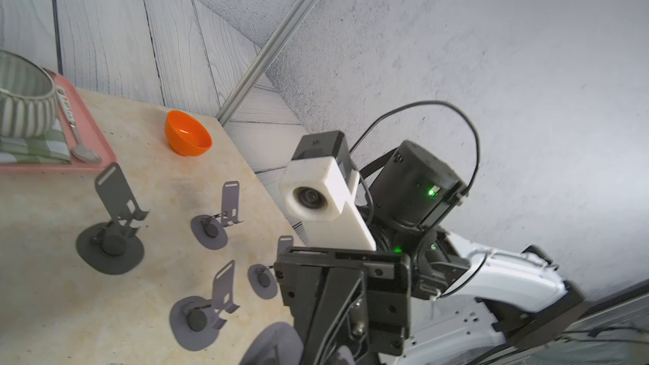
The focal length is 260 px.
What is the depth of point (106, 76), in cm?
55.4
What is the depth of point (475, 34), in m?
0.586
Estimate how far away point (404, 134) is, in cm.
68.6
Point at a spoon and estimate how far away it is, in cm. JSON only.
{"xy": [85, 155], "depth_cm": 42.9}
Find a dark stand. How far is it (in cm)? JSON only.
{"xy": [108, 244], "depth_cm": 38.6}
